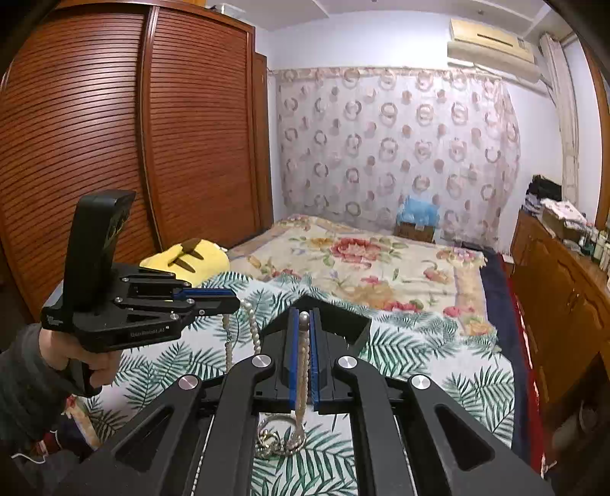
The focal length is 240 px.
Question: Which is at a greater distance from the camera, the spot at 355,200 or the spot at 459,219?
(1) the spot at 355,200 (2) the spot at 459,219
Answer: (1) the spot at 355,200

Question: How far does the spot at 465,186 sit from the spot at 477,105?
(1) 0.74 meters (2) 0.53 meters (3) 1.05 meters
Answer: (1) 0.74 meters

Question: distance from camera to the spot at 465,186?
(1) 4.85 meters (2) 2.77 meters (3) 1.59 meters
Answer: (3) 1.59 meters

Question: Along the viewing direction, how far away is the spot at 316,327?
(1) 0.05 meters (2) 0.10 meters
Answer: (2) 0.10 meters

